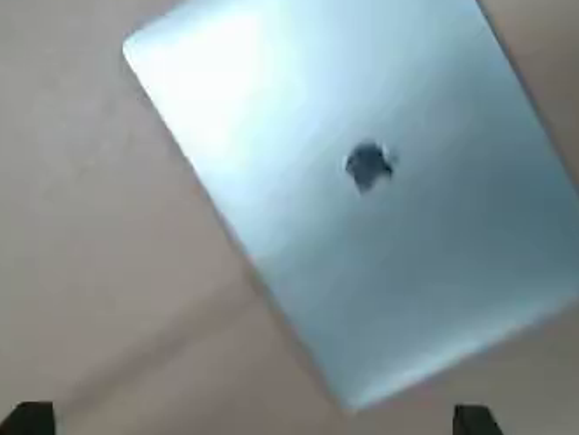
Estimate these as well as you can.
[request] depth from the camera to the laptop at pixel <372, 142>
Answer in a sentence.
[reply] The z-distance from the camera to the laptop at pixel <372, 142> is 462 mm.
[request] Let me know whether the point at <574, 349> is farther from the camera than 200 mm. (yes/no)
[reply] Yes
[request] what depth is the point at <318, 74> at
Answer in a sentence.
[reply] From where the picture was taken, the point at <318, 74> is about 454 mm away.
